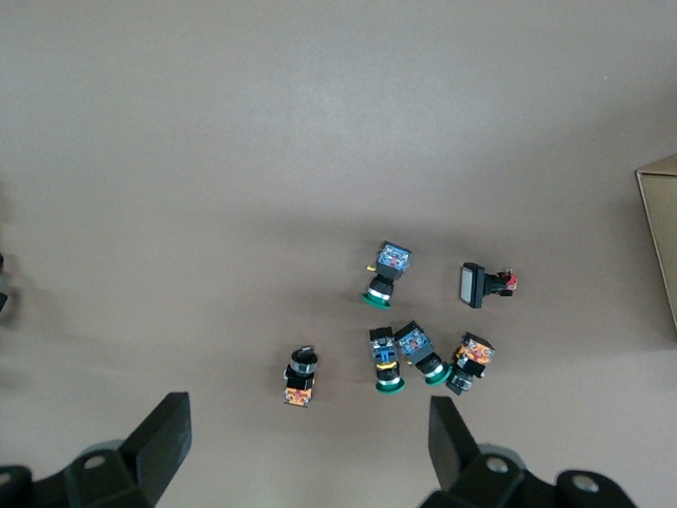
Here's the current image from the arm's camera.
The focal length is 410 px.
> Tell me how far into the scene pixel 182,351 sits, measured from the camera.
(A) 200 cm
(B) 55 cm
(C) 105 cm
(B)
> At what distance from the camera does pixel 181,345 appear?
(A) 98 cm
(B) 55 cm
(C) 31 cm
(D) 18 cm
(B)
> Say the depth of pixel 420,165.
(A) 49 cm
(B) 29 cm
(A)
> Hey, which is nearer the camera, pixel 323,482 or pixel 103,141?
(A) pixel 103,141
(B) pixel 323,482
(A)
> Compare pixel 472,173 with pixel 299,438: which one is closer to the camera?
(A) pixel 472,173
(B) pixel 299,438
(A)
